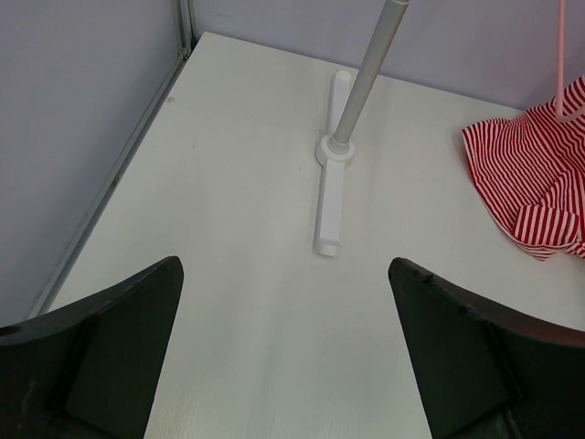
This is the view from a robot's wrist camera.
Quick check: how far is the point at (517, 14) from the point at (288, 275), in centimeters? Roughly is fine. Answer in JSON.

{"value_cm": 56}

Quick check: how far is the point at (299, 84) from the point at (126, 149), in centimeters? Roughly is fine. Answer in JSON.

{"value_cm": 32}

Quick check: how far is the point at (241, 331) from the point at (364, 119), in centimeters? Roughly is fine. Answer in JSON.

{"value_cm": 42}

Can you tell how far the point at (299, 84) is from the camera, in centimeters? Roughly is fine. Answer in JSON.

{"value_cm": 66}

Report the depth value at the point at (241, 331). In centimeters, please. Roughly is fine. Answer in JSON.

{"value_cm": 43}

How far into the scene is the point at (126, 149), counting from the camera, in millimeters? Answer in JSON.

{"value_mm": 565}

